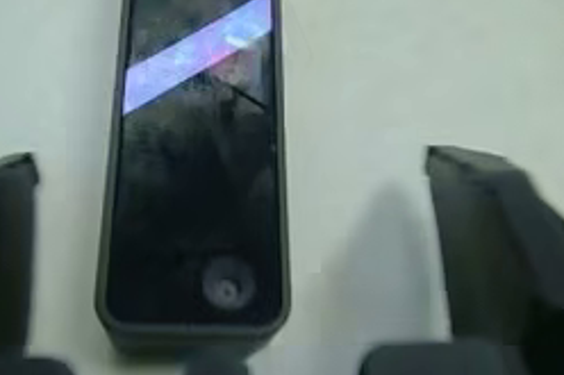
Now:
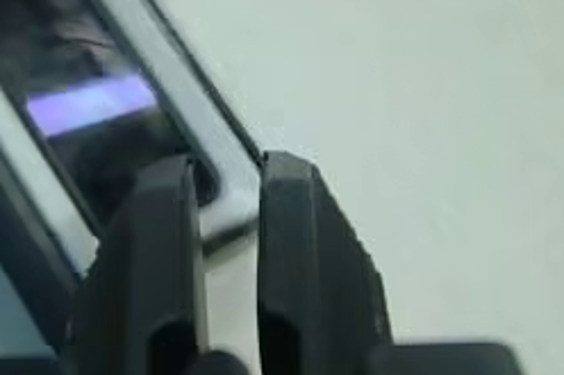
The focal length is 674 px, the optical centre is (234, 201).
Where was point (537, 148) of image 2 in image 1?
out of view
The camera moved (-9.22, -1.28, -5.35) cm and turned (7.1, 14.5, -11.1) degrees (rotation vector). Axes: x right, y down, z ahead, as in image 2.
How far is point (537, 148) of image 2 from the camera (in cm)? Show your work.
Match in image 1: out of view, so can't triangulate
Estimated depth ≈ 20.9 cm
